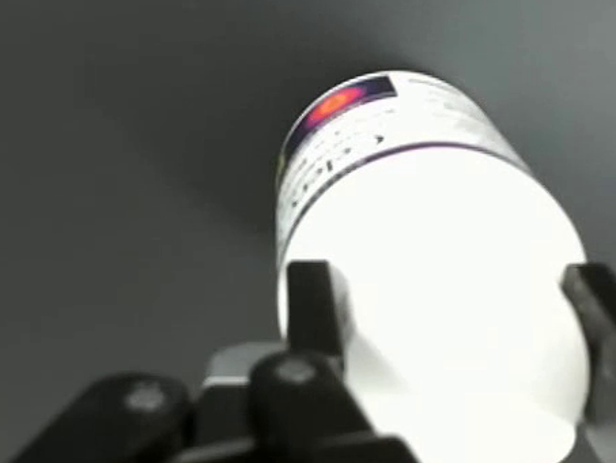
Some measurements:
Q: depth from camera for the surface at (600, 94)
Answer in cm. Roughly is fine. Format: JSON
A: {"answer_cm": 24}
Q: How far back from the lens is the surface at (437, 83) (cm)? Roughly is fine. Format: JSON
A: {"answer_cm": 23}
Q: checking depth order, the bottle at (446, 260) or the surface at (347, 21) nearer the camera? Format: JSON
A: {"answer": "bottle at (446, 260)"}
